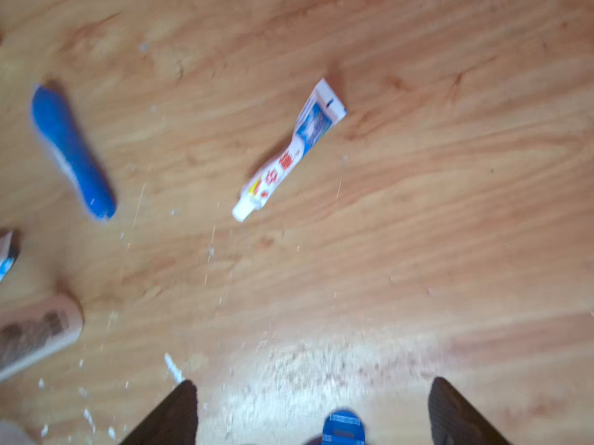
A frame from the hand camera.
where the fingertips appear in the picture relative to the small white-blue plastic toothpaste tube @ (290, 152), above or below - below
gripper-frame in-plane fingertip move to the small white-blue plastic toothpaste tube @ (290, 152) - left: 1.7 cm, up: 4.8 cm
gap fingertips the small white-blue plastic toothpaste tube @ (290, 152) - 13.8 cm
